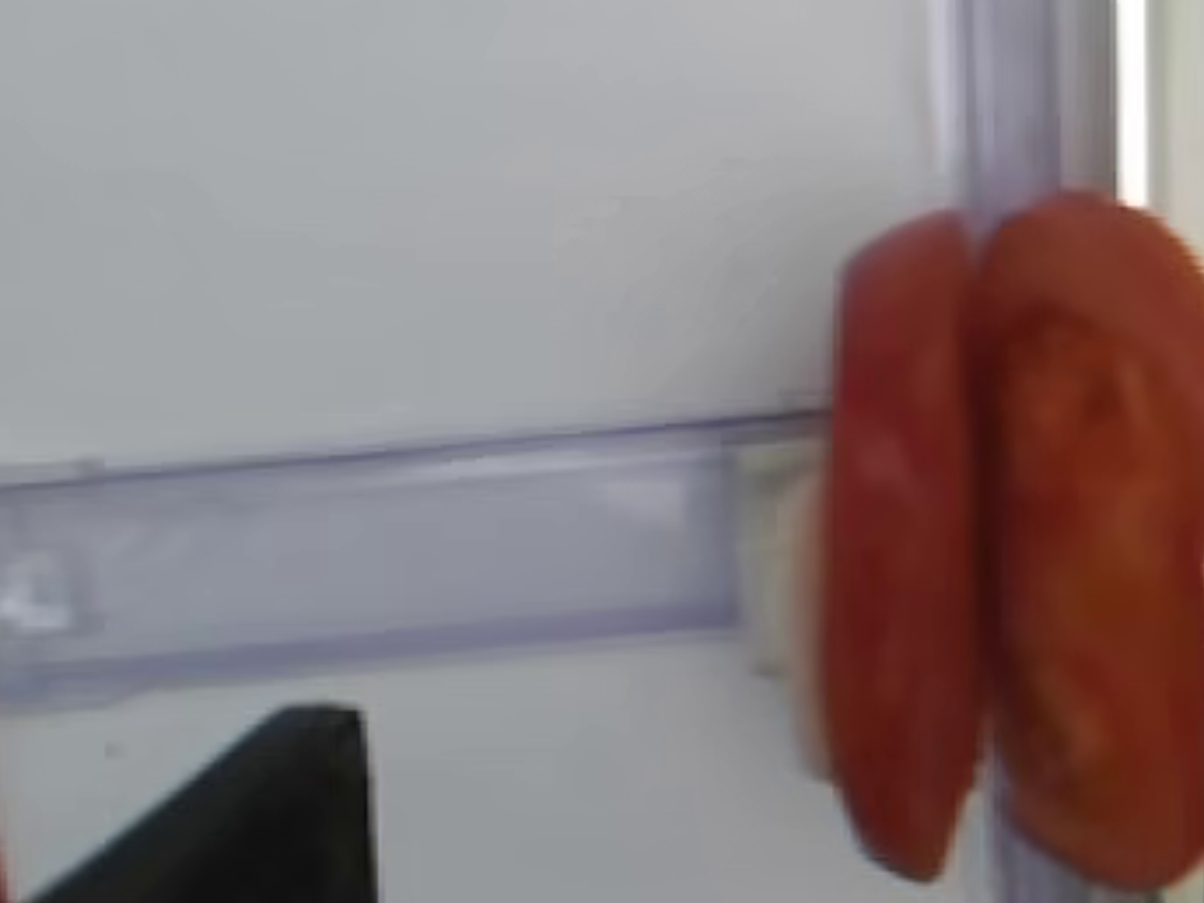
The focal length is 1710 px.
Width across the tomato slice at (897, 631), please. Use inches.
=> 0.7 in
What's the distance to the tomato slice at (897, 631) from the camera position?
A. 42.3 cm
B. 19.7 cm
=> B. 19.7 cm
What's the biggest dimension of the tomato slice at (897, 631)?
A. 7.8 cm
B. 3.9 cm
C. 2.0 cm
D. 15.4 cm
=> A. 7.8 cm
